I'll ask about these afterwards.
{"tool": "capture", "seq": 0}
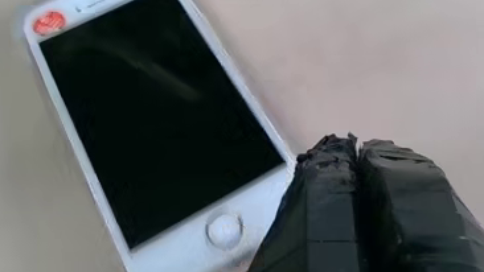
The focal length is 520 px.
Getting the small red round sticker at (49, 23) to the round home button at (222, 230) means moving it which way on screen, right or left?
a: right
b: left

a

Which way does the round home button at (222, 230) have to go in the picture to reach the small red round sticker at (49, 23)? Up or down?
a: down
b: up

b

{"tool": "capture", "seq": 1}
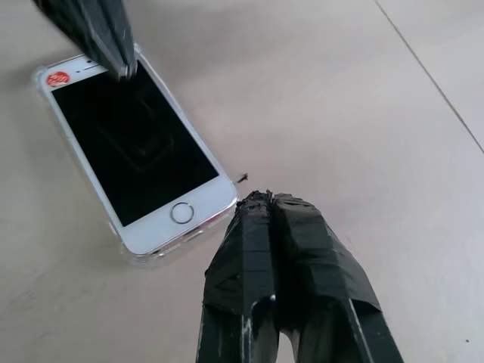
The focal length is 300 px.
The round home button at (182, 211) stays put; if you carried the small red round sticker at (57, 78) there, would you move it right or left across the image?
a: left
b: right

b

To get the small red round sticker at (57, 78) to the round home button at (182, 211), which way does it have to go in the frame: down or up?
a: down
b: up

a

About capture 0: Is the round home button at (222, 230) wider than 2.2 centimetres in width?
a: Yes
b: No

b

